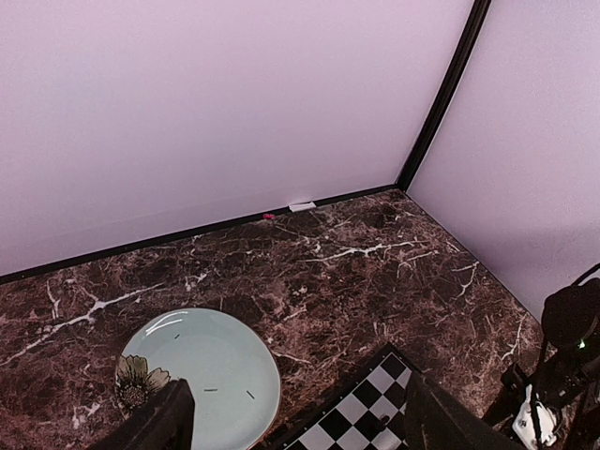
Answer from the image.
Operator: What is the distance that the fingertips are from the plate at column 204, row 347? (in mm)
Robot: That's about 324 millimetres.
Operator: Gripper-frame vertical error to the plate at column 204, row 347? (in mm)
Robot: Shift 207 millimetres down.
